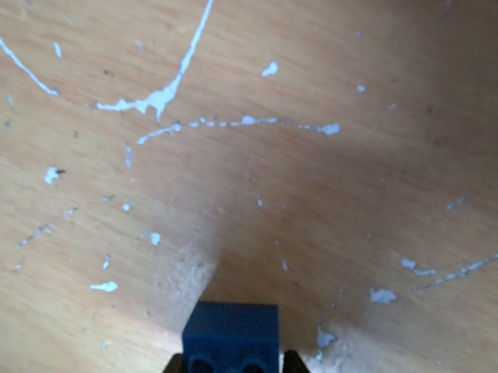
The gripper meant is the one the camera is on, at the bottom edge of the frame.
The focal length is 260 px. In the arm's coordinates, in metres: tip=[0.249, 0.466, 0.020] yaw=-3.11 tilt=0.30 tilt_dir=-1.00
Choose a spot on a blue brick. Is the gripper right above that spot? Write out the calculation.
Blue brick: pixel (229, 335)
Going straight down, the gripper lands at: (229, 367)
Gap right in the image: about 0.002 m
Gap up in the image: about 0.017 m
Image right, in the arm's axes = (cos(yaw), sin(yaw)) = (cos(-3.11), sin(-3.11)) = (-1.000, -0.032)
Image up, in the arm's axes = (-sin(yaw), cos(yaw)) = (0.032, -1.000)
Move = gap right * image right + gap up * image up = 0.002 * (-1.000, -0.032) + 0.017 * (0.032, -1.000) = (-0.001, -0.017) m
New position = tip + move = (0.249, 0.466) + (-0.001, -0.017) = (0.248, 0.449) m
Length of the move = sqrt((-0.001)^2 + (-0.017)^2) = 0.017 m
Lined up (within 0.02 m)? 0.017 < 0.02, so yes
